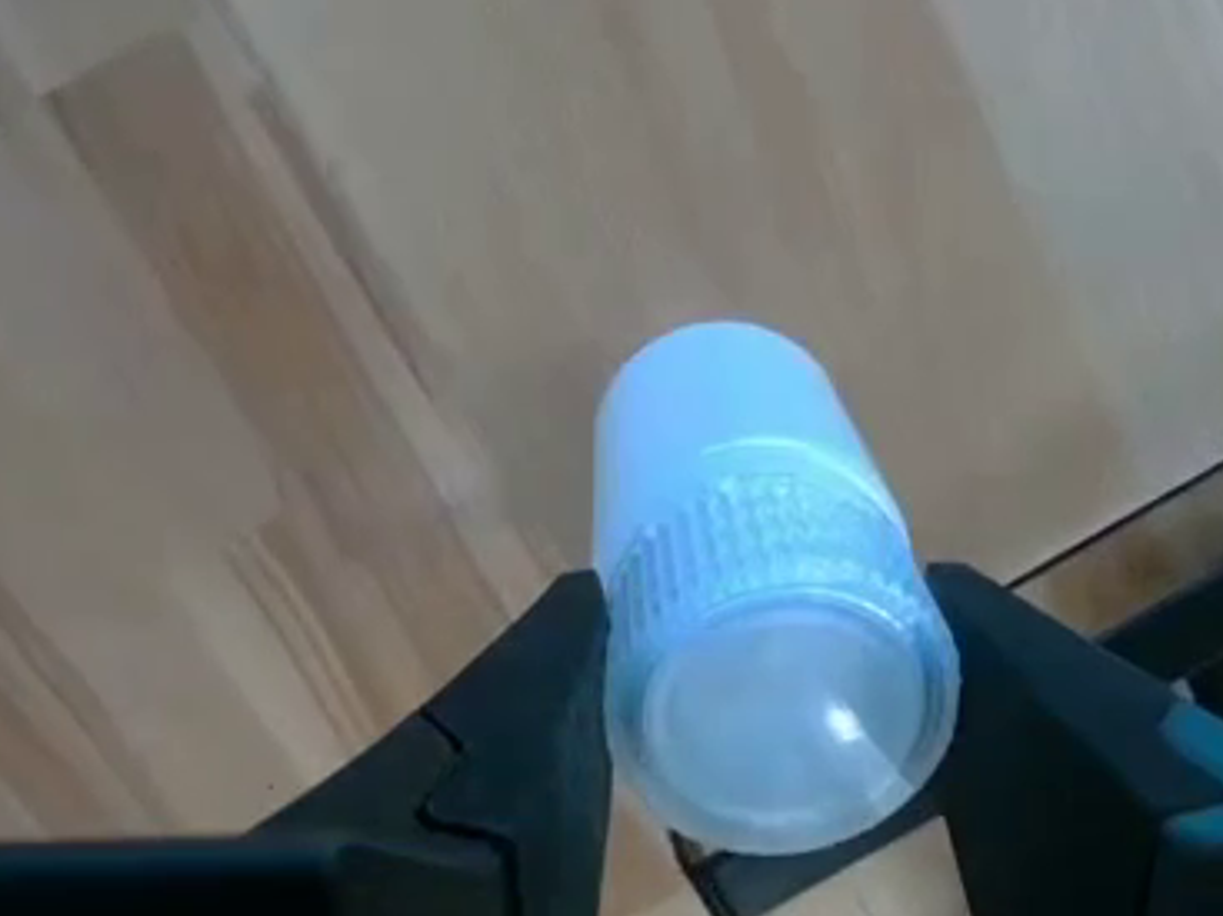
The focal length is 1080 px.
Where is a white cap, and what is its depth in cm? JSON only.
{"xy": [784, 657], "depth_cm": 8.7}
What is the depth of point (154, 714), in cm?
30.4
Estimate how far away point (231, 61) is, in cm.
26.7
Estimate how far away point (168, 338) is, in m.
0.280
